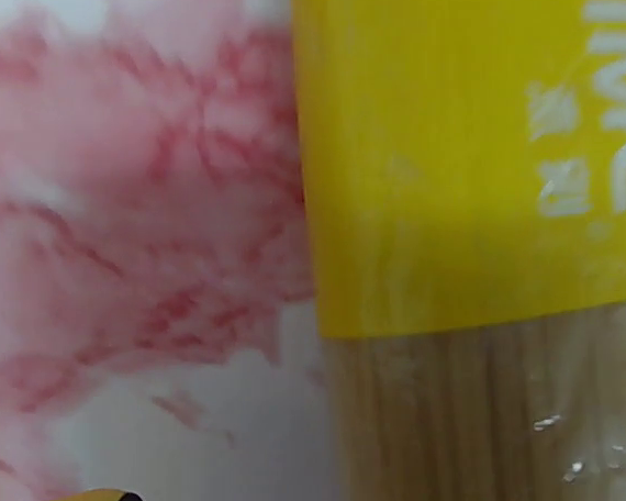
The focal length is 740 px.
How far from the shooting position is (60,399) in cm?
13.8

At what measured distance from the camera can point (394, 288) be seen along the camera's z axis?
0.119 meters

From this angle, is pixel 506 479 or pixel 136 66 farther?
pixel 136 66

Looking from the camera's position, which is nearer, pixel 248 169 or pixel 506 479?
pixel 506 479

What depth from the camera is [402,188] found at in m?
0.118

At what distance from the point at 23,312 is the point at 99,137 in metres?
0.037

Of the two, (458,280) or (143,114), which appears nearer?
(458,280)

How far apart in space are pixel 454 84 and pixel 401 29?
0.50 inches

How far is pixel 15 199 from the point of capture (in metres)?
0.138

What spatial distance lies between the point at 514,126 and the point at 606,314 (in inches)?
1.39

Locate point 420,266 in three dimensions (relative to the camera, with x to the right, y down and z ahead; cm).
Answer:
(1.7, 0.3, 11.8)

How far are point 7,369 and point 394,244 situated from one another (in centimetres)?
8.2

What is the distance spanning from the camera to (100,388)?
13.9 centimetres

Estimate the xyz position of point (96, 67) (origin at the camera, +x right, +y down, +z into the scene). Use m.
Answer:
(-0.044, -0.035, 0.139)

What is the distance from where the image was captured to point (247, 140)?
14.1 cm

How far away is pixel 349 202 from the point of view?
0.120 meters

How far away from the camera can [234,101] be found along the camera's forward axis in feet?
0.461

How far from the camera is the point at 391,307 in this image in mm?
119

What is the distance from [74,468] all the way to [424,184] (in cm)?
8.8

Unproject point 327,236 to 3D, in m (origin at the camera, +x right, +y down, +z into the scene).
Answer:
(0.002, -0.002, 0.124)
